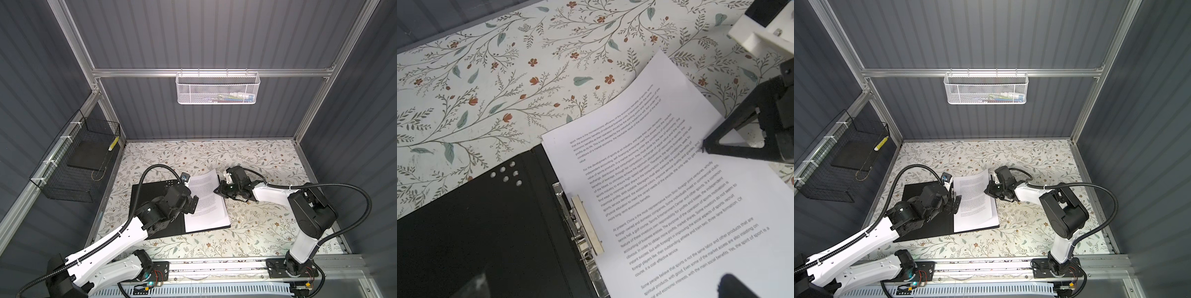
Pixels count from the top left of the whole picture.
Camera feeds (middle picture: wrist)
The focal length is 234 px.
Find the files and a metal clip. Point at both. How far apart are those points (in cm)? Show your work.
Files: pixel (683, 216), depth ≈ 27.9 cm
Metal clip: pixel (579, 228), depth ≈ 28.5 cm
Gap across the image ≈ 12.7 cm
Depth gap = 28.5 − 27.9 = 0.6 cm
Straight-line distance = √(gap across the image² + depth gap²) = √(12.7² + 0.6²) = 12.7 cm
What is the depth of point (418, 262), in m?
0.293
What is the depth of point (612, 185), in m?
0.304
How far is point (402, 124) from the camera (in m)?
0.387
